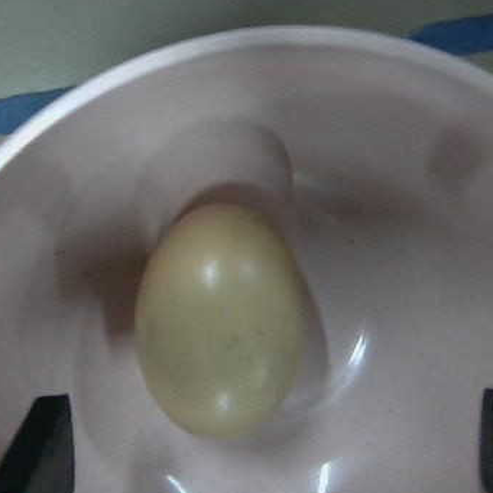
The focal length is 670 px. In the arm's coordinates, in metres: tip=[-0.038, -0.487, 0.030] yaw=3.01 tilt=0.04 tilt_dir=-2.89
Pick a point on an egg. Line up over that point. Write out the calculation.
Egg: pixel (220, 305)
Going straight down, the gripper lands at: (271, 410)
Offset right in the image ≈ -0.012 m
Offset up in the image ≈ 0.027 m
Image right, in the arm's axes = (cos(yaw), sin(yaw)) = (cos(3.01), sin(3.01)) = (-0.991, 0.131)
Image up, in the arm's axes = (-sin(yaw), cos(yaw)) = (-0.131, -0.991)
Move = offset right × image right + offset up × image up = -0.012 × (-0.991, 0.131) + 0.027 × (-0.131, -0.991) = (0.008, -0.028) m
Target = tip + move = (-0.038, -0.487) + (0.008, -0.028) = (-0.030, -0.515) m
Length of the move = √(0.008² + (-0.028)²) = 0.029 m
Lined up already (within 0.02 m)? 0.029 ≥ 0.02, so no
